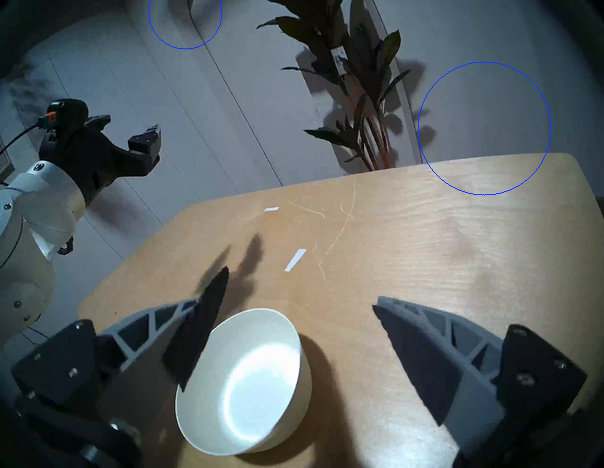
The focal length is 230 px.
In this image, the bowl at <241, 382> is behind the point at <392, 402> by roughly 0.06 metres.
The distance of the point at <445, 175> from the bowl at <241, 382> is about 0.37 metres.
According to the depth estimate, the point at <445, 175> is 0.32 metres from the camera.
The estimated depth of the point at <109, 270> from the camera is 1.49 metres.
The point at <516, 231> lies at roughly 0.19 metres from the camera.
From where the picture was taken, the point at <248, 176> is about 2.20 metres away.
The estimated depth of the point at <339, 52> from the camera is 0.99 metres.
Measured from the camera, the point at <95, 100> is 1.36 metres away.
